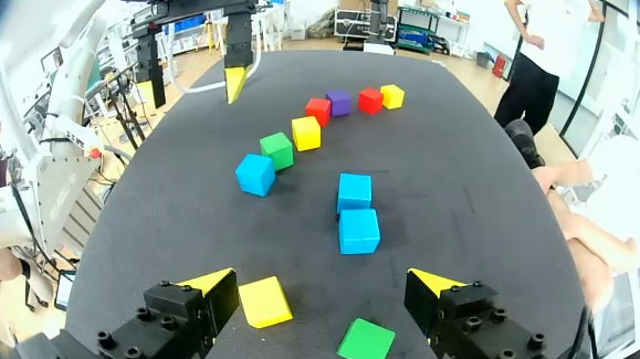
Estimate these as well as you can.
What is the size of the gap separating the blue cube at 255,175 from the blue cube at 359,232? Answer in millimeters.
86 millimetres
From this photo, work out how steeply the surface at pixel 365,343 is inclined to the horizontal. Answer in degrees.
0°
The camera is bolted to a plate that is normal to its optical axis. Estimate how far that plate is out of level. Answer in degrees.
42°
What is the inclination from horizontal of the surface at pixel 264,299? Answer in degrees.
1°
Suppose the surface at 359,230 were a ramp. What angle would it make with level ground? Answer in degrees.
3°
